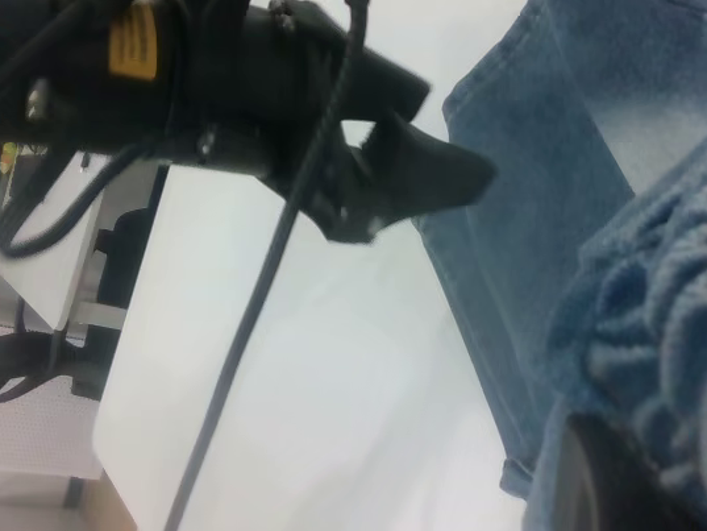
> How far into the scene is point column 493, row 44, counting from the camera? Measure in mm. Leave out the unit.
487
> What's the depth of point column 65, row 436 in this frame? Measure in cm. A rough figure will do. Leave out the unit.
348
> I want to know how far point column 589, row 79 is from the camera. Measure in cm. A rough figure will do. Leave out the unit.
40
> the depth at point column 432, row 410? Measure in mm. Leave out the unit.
464
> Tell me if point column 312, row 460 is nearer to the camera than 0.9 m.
Yes
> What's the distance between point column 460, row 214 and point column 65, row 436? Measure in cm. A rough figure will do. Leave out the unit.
337
